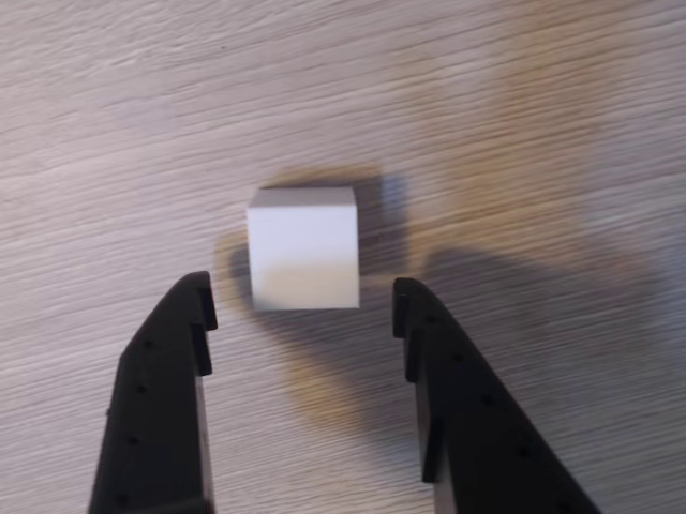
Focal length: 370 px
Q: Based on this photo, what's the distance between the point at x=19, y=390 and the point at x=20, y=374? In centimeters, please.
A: 0.7 centimeters
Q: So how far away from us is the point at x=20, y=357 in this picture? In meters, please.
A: 0.133 meters
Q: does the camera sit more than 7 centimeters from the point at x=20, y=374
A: yes
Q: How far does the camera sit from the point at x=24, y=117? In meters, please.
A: 0.121 meters
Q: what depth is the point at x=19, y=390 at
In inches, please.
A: 5.3 inches
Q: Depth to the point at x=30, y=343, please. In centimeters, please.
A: 13.2 centimeters
